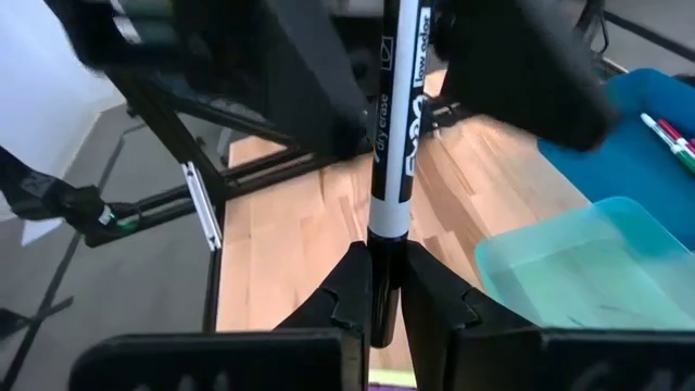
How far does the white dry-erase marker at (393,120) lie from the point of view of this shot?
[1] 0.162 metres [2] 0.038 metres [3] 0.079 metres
3
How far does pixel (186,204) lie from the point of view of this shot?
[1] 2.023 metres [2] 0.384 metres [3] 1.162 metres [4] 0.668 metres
4
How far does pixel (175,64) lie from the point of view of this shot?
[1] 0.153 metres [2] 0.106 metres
2
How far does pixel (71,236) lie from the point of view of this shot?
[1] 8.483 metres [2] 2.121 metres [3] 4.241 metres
2
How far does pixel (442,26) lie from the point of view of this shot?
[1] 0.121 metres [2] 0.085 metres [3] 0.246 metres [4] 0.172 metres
1
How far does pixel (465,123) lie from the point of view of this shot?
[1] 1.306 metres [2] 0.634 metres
2
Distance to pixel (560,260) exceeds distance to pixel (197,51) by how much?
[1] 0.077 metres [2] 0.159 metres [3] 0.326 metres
3
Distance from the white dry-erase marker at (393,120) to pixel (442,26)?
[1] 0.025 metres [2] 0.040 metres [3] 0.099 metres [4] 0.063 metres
4
